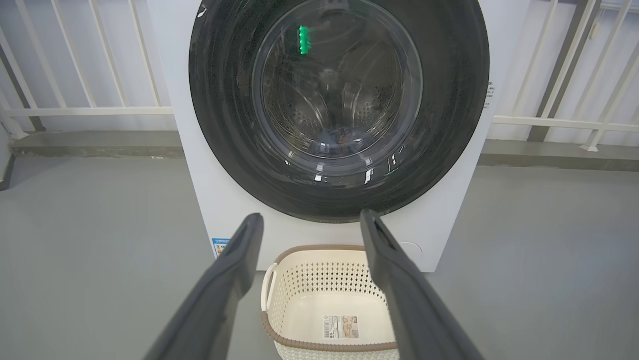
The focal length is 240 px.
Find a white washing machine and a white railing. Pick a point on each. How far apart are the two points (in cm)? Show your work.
White washing machine: pixel (333, 93), depth ≈ 44.4 cm
White railing: pixel (571, 123), depth ≈ 119.9 cm
Difference across the image ≈ 129.0 cm
Depth difference = 119.9 - 44.4 = 75.5 cm
Distance = √(difference across the image² + depth difference²) = √(129.0² + 75.5²) = 149.5 cm
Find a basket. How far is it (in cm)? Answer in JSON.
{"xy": [325, 309], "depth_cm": 56.4}
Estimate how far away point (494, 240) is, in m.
0.753
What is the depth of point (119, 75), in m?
1.107
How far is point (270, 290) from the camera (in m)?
0.470
